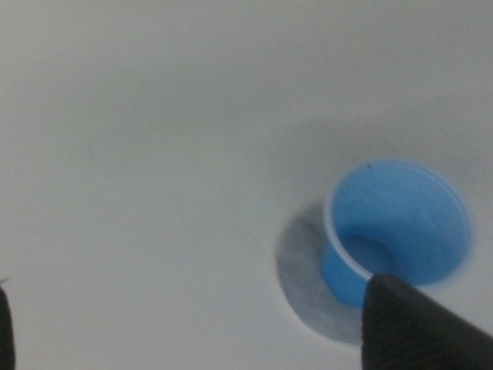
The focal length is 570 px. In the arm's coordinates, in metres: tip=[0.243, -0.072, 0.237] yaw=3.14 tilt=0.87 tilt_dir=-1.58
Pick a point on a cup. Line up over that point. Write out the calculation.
Cup: at (398, 225)
Going straight down, the gripper lands: below the picture
Offset right in the picture ≈ 0.121 m
Offset up in the picture ≈ 0.093 m
Picture right, in the arm's axes = (cos(yaw), sin(yaw)) = (cos(3.14), sin(3.14)) = (-1.000, 0.002)
Picture up, in the arm's axes = (-sin(yaw), cos(yaw)) = (-0.002, -1.000)
Move = offset right × picture right + offset up × picture up = 0.121 × (-1.000, 0.002) + 0.093 × (-0.002, -1.000) = (-0.121, -0.093) m
Goal = tip + move = (0.243, -0.072) + (-0.121, -0.093) = (0.122, -0.165) m
Length of the move = √((-0.121)² + (-0.093)²) = 0.153 m
Lined up before moving (within 0.02 m)? 0.153 ≥ 0.02, so no
